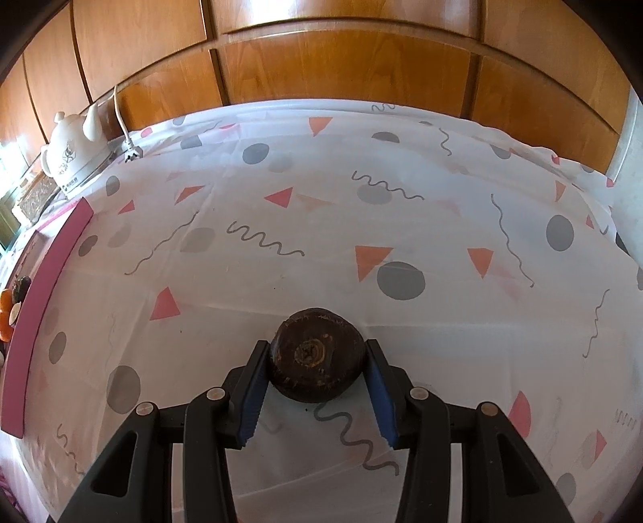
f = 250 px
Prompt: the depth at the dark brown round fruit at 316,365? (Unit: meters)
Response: 0.098 m, roughly.

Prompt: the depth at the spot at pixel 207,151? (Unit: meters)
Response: 0.242 m, roughly.

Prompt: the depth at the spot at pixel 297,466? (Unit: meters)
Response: 0.088 m, roughly.

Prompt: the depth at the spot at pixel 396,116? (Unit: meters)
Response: 0.274 m, roughly.

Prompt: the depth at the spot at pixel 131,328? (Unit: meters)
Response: 0.129 m, roughly.

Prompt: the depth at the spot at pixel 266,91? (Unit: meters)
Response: 0.295 m, roughly.

